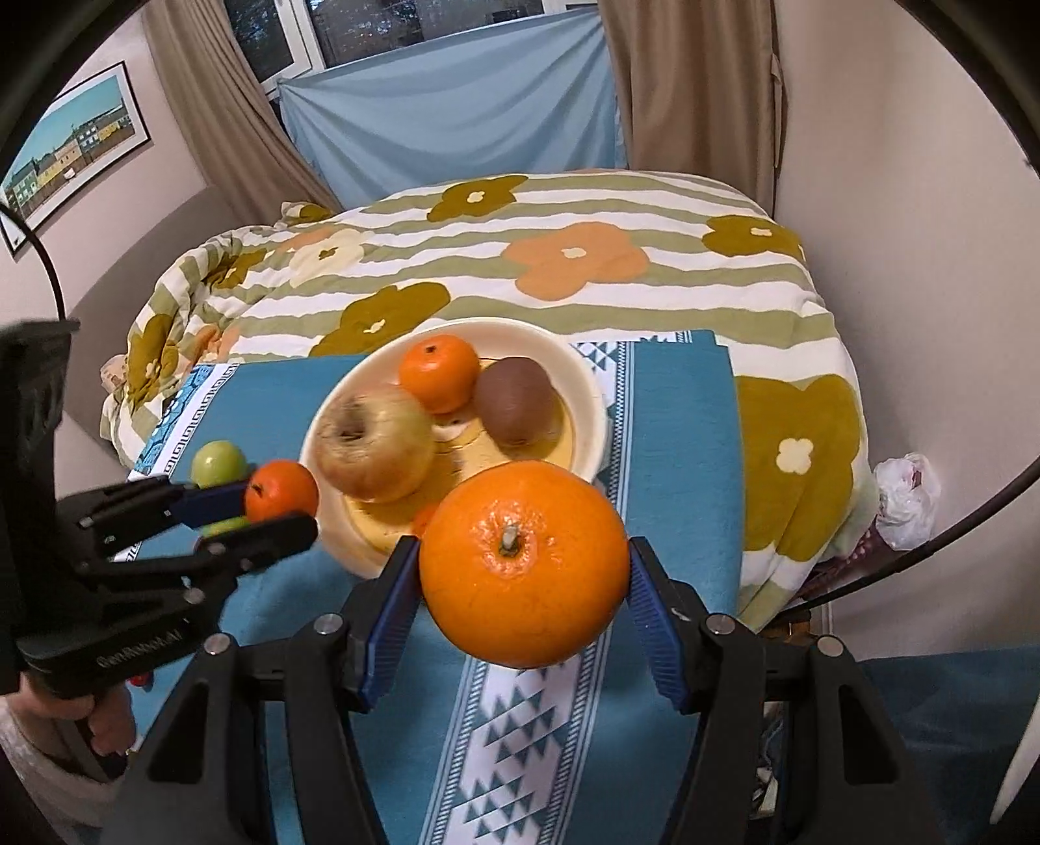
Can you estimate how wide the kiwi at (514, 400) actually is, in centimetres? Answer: 4.8
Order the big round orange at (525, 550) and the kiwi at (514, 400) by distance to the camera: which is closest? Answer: big round orange
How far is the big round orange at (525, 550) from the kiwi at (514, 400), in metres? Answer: 0.151
